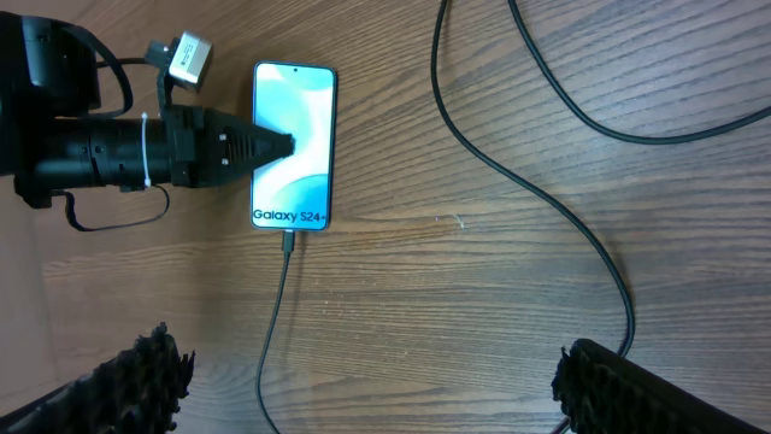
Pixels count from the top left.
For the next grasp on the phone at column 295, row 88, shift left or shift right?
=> Left
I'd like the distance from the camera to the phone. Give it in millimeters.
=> 384 mm
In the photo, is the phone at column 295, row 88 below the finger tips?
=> No
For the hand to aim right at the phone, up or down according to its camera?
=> Up
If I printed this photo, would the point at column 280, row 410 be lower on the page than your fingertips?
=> Yes
